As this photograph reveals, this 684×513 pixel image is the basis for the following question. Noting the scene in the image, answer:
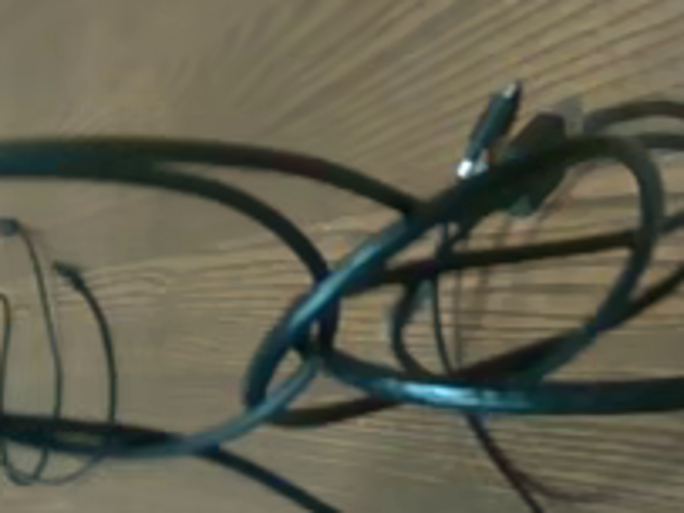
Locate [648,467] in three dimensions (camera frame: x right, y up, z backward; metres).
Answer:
(0.102, -0.070, -0.356)

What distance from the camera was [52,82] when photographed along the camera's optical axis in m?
0.86

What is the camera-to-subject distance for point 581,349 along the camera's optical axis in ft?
1.26

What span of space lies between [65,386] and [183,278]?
19.2 centimetres

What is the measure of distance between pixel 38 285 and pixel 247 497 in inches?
14.11

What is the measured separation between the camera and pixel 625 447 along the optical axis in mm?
365

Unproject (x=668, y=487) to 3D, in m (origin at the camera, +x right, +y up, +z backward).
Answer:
(0.106, -0.075, -0.349)

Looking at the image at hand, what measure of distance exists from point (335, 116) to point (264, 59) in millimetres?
82

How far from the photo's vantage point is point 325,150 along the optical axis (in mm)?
534

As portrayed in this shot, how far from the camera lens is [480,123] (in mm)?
441

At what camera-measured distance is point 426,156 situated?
1.545 feet

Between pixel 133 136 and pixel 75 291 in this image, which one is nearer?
pixel 133 136

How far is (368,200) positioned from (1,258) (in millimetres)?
534

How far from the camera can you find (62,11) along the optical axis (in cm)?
86.1

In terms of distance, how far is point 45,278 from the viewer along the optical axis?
2.755 feet

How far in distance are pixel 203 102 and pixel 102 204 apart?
14.9 centimetres

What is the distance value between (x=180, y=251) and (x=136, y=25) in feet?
0.58

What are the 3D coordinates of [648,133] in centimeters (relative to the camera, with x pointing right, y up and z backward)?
(10.4, 4.1, -37.2)

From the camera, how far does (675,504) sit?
346 mm
